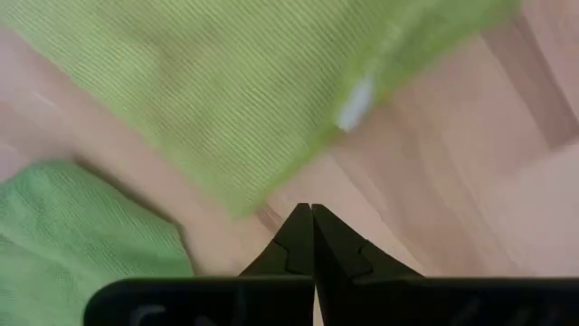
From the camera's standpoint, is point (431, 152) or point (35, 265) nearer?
point (431, 152)

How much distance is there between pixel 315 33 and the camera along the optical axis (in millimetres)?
126

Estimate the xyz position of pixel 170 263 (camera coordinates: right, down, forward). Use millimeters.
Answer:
(-69, 58, 172)

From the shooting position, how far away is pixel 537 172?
142 millimetres

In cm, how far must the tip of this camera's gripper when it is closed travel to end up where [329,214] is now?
1.5

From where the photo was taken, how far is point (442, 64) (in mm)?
126

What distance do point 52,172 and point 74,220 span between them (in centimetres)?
2.8

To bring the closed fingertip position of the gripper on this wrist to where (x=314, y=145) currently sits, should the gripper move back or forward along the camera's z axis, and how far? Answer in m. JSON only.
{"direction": "forward", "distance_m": 0.040}

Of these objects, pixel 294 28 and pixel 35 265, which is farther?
pixel 35 265

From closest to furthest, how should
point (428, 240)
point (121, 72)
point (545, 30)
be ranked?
1. point (545, 30)
2. point (121, 72)
3. point (428, 240)

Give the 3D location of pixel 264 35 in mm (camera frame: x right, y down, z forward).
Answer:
(-10, -57, 129)

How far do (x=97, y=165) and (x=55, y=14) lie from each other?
78 millimetres

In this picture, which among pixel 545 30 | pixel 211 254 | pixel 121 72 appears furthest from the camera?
pixel 211 254

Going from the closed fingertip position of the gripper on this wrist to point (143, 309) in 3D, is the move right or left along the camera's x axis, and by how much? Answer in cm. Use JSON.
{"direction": "left", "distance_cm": 2.8}

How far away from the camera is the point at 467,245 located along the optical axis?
0.166m

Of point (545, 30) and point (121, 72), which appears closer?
point (545, 30)

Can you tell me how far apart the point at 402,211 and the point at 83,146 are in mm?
183

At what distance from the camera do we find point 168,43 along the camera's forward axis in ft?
0.444

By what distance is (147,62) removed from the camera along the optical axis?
0.140 meters

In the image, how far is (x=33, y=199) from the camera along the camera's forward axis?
0.153 metres

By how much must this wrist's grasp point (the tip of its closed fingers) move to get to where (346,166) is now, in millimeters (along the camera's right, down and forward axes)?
(21, -18, 43)

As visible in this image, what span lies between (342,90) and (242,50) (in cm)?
4.9

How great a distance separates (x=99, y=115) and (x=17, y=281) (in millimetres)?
144

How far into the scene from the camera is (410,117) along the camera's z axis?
137 mm

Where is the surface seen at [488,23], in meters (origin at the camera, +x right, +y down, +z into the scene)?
(0.082, -0.057, 0.117)

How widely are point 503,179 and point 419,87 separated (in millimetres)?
67

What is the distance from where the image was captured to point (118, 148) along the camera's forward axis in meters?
0.162
